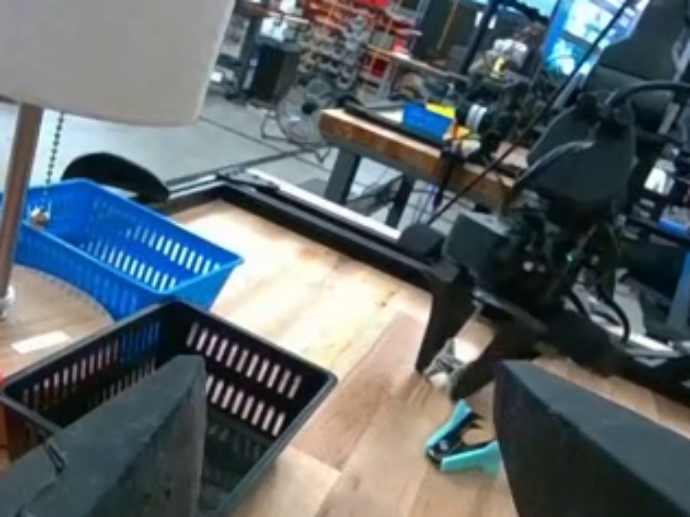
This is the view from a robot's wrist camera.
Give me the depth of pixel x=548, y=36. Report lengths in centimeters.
around 294.6 cm
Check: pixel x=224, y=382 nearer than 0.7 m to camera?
yes
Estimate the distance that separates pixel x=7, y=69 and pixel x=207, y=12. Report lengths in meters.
around 0.087 m
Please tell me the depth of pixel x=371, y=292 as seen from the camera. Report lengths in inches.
around 29.4 in
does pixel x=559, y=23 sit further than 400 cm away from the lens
no
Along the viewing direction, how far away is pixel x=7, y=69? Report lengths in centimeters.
around 26.4 cm
